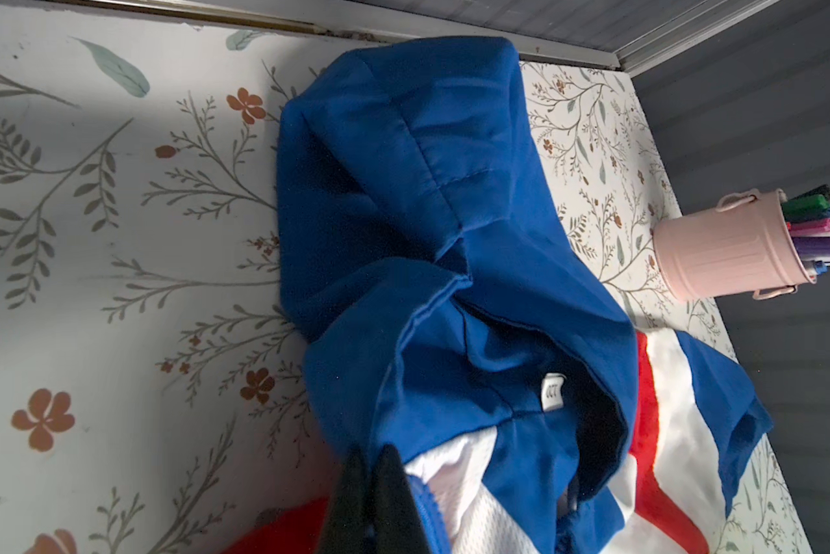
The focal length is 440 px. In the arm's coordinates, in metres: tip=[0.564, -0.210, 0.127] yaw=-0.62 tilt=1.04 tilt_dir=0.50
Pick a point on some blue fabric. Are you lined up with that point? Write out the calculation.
Blue fabric: pixel (427, 131)
Going straight down, the gripper lands at: (212, 451)
Offset right in the picture ≈ 0.050 m
Offset up in the picture ≈ 0.116 m
Picture right, in the arm's axes = (cos(yaw), sin(yaw)) = (cos(-0.62), sin(-0.62)) = (0.814, -0.581)
Picture up, in the arm's axes = (-sin(yaw), cos(yaw)) = (0.581, 0.814)
Move = offset right × picture right + offset up × picture up = 0.050 × (0.814, -0.581) + 0.116 × (0.581, 0.814) = (0.108, 0.065) m
Goal = tip + move = (0.564, -0.210) + (0.108, 0.065) = (0.672, -0.145) m
Distance to move = √(0.108² + 0.065²) = 0.126 m
Lined up (within 0.02 m)? 0.126 ≥ 0.02, so no
